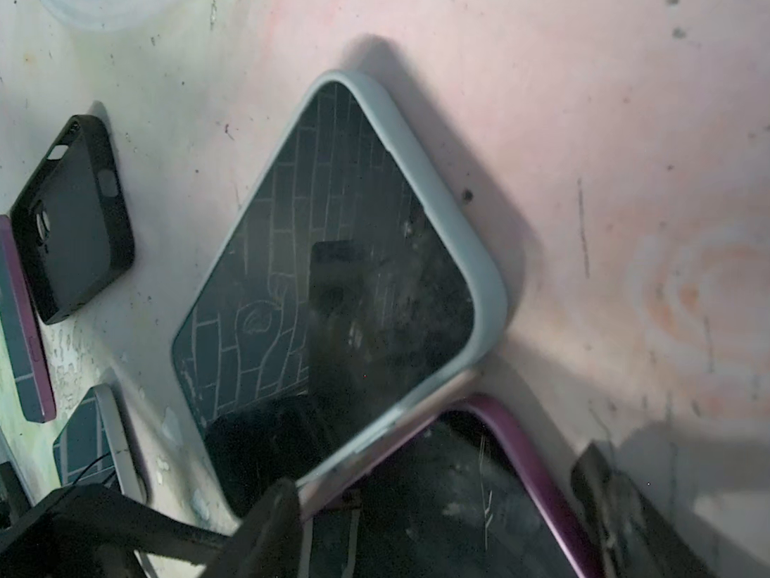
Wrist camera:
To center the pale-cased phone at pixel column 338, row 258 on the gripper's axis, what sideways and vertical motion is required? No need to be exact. left 2 cm and up 3 cm
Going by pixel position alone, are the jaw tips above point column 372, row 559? yes
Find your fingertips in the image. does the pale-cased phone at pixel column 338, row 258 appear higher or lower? higher
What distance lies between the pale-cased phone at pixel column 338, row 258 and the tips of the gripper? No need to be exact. roughly 6 cm
